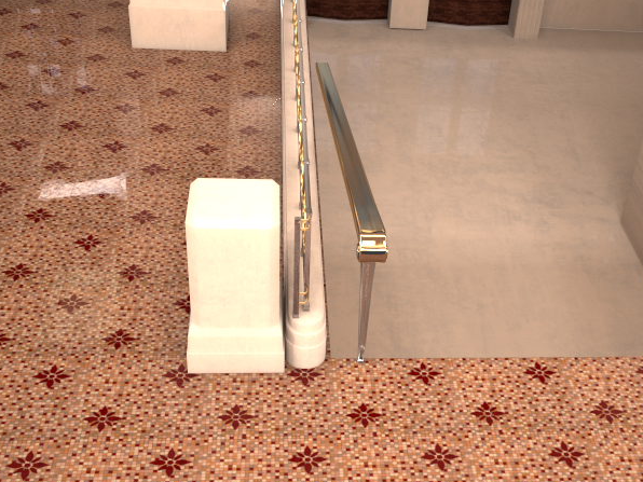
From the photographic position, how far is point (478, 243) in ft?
35.5

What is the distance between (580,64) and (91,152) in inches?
435

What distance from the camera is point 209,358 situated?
439 cm

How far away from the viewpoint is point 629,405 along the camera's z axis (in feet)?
14.2

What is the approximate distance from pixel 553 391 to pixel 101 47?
15.2ft

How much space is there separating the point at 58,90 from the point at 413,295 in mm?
4478

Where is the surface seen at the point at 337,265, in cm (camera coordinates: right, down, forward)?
(18, 27, 1036)

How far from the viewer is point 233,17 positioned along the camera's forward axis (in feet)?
26.6

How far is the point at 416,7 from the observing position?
52.1 feet

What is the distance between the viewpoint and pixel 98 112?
6.56 metres

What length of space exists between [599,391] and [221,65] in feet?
13.4

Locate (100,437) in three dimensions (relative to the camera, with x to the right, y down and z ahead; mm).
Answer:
(-930, 835, 4083)

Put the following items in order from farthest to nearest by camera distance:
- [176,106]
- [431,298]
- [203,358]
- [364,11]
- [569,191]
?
1. [364,11]
2. [569,191]
3. [431,298]
4. [176,106]
5. [203,358]

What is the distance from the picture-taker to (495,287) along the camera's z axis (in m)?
10.1

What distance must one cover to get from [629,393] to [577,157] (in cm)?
869

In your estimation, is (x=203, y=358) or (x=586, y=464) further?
(x=203, y=358)

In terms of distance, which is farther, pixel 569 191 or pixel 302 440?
pixel 569 191

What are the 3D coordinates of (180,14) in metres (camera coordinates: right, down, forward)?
(-1.03, -1.68, 7.34)

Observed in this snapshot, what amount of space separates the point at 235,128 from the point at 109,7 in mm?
2347

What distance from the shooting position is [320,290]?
180 inches

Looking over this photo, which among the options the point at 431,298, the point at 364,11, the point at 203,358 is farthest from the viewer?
the point at 364,11

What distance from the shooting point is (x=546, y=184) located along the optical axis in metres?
12.0

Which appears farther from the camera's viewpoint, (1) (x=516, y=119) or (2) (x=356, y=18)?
(2) (x=356, y=18)
